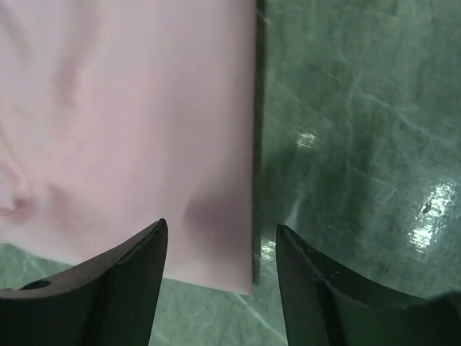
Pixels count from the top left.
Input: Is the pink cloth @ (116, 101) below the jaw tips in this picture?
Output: no
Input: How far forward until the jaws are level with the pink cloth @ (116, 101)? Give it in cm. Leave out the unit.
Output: 7.6
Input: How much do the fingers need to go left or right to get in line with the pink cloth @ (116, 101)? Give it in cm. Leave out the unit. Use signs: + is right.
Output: -6.4
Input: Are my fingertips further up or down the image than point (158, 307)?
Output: up
